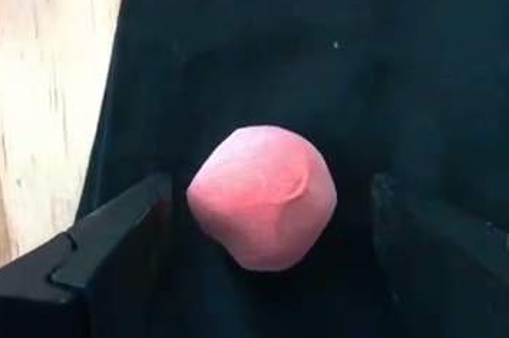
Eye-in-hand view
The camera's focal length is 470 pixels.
(1) From the gripper, is the black cloth seen at 369,0 toward the right or left edge of the image?
Solution: right
(2) In the photo, compared with the black cloth seen at 369,0, is the pink ball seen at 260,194 down or up?
Solution: down
(3) Imagine someone sliding the black cloth seen at 369,0 over to the pink ball. Right or left, in the image?
Solution: left
(4) Would advancing the gripper 90 mm along its pointing direction leave the fingertips short of the point level with the black cloth seen at 369,0? (yes/no)
Solution: no
